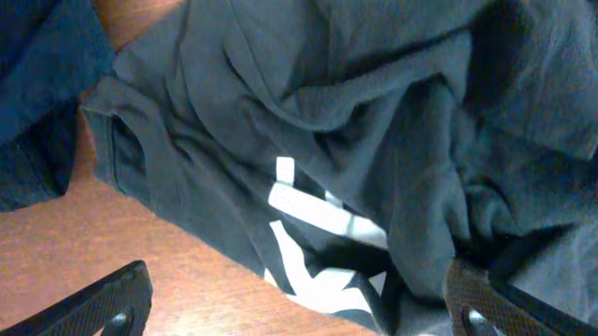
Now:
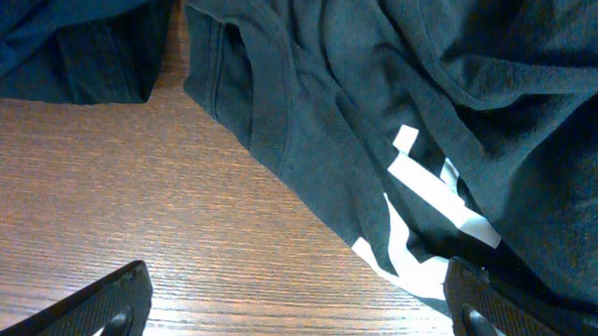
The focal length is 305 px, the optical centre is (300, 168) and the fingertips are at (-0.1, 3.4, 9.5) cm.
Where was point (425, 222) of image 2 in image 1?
[317, 240]
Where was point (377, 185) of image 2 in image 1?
[262, 218]
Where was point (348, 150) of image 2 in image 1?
[230, 194]
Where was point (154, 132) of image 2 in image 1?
[83, 216]
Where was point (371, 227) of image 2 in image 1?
[265, 256]
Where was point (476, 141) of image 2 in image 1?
[327, 159]
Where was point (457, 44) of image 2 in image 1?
[290, 84]
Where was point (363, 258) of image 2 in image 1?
[275, 285]
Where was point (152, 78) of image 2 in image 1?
[67, 173]
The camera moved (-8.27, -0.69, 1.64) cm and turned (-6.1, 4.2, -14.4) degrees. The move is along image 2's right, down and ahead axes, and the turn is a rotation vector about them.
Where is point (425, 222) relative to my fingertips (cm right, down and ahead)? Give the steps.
Match in image 1: (317, 240)
Lens distortion: small
Corrected for the turn = (317, 240) rotated by (6.1, -4.2, 14.4) degrees = (281, 206)
Parallax in x = 281 − 425 = -144 px
Pixels from centre = 281 − 300 = -19 px
Depth = (focal length × move right − pixels from centre × move ahead) / parallax = (305 × (-8.27) − (-19) × 1.64) / (-144) = (-2522.35 − (-31.16)) / (-144) = -2491.19 / (-144) = 17.3 cm
Right of the camera = (x − centre x) × depth / focal length = (425 − 300) × 17.3 / 305 = 7.1 cm
Down from the camera = (y − centre y) × depth / focal length = (222 − 168) × 17.3 / 305 = 3.1 cm
From the fingertips = (right, down, depth) − fingertips = (7.1, 3.1, 17.3) − (-0.1, 3.4, 9.5) = (7.2, -0.3, 7.8) cm
Would closing now pinch that exact spot? no
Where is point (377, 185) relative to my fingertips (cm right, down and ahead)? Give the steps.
Match in image 1: (262, 218)
Lens distortion: small
Corrected for the turn = (262, 218) rotated by (6.1, -4.2, 14.4) degrees = (232, 172)
Parallax in x = 232 − 377 = -145 px
Pixels from centre = 232 − 300 = -68 px
Depth = (focal length × move right − pixels from centre × move ahead) / parallax = (305 × (-8.27) − (-68) × 1.64) / (-145) = (-2522.35 − (-111.52)) / (-145) = -2410.83 / (-145) = 16.6 cm
Right of the camera = (x − centre x) × depth / focal length = (377 − 300) × 16.6 / 305 = 4.2 cm
Down from the camera = (y − centre y) × depth / focal length = (185 − 168) × 16.6 / 305 = 0.9 cm
From the fingertips = (right, down, depth) − fingertips = (4.2, 0.9, 16.6) − (-0.1, 3.4, 9.5) = (4.3, -2.5, 7.1) cm
Would closing now pinch that exact spot? no
